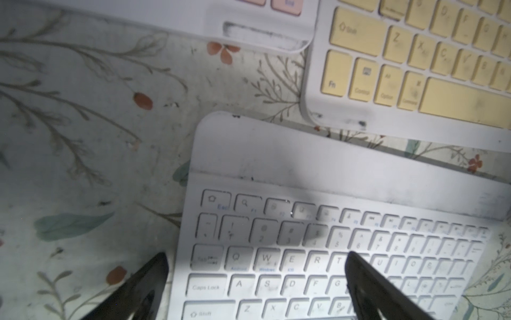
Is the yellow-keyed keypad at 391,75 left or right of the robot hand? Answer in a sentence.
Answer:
In the photo, the yellow-keyed keypad at 391,75 is found to the right of the gripper.
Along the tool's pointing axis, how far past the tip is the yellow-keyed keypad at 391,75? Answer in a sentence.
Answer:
Along the gripper's pointing direction, the yellow-keyed keypad at 391,75 lies ahead of the fingertips by 4.3 centimeters.
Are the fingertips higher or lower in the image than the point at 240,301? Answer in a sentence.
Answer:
In the image, the fingertips appear higher than the point at 240,301.
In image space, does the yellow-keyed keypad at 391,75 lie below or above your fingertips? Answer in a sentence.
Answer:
In the camera image, the yellow-keyed keypad at 391,75 is above the fingertips.
